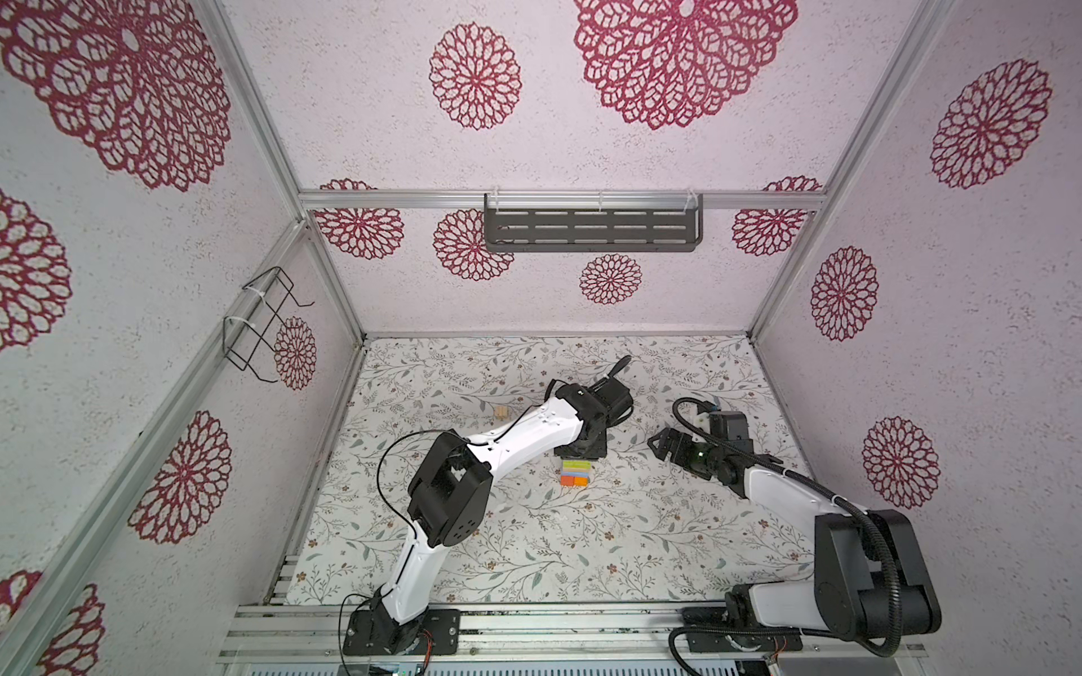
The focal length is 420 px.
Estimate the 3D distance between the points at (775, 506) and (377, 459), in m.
0.806
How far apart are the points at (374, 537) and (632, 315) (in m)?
0.888
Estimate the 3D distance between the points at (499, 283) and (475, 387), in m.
0.293
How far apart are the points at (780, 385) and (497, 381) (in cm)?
79.4
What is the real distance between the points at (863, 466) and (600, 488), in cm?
55.0
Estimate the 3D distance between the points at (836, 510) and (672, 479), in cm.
47.3
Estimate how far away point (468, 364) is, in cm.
117.5
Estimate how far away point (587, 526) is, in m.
0.881
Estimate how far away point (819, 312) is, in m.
1.019
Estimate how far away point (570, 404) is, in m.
0.640
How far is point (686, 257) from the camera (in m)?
1.102
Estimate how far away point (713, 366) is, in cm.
117.4
